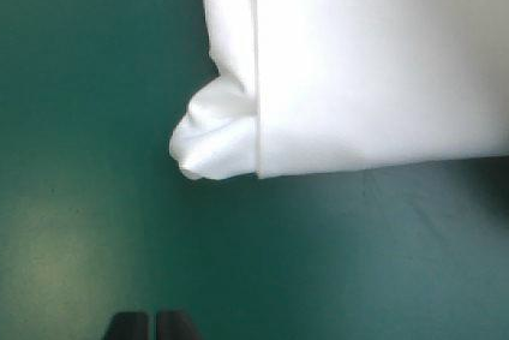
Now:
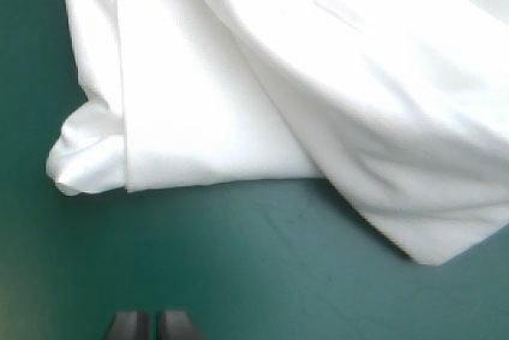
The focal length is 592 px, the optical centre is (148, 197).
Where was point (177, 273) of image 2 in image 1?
[310, 270]
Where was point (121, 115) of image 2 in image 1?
[255, 95]
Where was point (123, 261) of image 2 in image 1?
[248, 253]
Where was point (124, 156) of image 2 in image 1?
[255, 140]
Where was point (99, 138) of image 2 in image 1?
[228, 120]
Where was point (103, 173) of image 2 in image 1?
[231, 158]
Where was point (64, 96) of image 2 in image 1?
[192, 66]
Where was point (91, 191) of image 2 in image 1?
[217, 177]
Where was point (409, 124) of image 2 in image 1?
out of view
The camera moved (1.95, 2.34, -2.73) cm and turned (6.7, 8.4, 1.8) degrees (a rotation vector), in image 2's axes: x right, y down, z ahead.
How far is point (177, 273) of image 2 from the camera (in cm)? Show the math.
In image 1: (310, 270)
Lens distortion: small
With the camera's turn undone = (310, 270) rotated by (-6.7, -8.4, -1.8) degrees = (225, 335)
Shift in y = 335 − 273 = 62 px
Pixels from centre = 335 − 197 = 138 px
Depth = (focal length × move down − pixels from centre × move ahead) / shift = (592 × 2.34 − 138 × (-2.73)) / 62 = (1385.28 − (-376.74)) / 62 = 1762.02 / 62 = 28.4 cm
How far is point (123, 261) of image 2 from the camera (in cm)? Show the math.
In image 1: (248, 253)
Lens distortion: small
With the camera's turn undone = (248, 253) rotated by (-6.7, -8.4, -1.8) degrees = (164, 321)
Shift in y = 321 − 261 = 60 px
Pixels from centre = 321 − 197 = 124 px
Depth = (focal length × move down − pixels from centre × move ahead) / shift = (592 × 2.34 − 124 × (-2.73)) / 60 = (1385.28 − (-338.52)) / 60 = 1723.8 / 60 = 28.7 cm
